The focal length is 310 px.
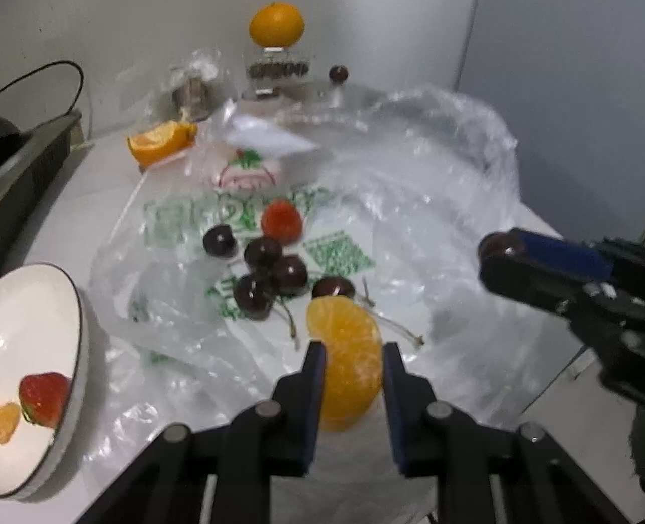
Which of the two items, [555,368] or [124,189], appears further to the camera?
[124,189]

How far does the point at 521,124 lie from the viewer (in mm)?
429

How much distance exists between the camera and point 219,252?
0.226 meters

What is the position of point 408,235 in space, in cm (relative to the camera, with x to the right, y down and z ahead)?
(7.3, -2.3, 25.4)

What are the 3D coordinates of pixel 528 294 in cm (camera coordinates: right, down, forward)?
(7.9, 1.2, 9.9)

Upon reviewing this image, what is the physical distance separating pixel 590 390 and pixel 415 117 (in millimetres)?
267

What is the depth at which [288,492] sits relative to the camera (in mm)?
116

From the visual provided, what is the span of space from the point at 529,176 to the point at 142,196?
57.6 cm

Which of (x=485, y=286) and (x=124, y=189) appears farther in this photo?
(x=124, y=189)

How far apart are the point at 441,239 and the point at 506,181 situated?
76 millimetres

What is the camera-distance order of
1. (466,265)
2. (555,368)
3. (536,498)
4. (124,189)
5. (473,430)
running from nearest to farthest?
(536,498), (473,430), (555,368), (466,265), (124,189)

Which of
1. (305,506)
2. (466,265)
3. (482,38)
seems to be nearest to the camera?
(305,506)

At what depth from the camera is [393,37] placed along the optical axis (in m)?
0.605

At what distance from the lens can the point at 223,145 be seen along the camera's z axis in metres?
0.223

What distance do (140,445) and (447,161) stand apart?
0.994 ft

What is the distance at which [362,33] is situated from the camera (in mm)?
577

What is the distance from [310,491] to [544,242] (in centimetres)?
16.5

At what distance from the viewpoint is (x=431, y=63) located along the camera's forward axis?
0.688 metres

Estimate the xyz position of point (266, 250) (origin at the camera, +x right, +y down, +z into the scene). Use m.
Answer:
(-0.039, -0.008, 0.213)

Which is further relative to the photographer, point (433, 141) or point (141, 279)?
point (433, 141)

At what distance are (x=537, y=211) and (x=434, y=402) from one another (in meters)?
0.536

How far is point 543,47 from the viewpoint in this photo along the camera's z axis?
321mm

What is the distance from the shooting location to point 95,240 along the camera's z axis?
244 mm
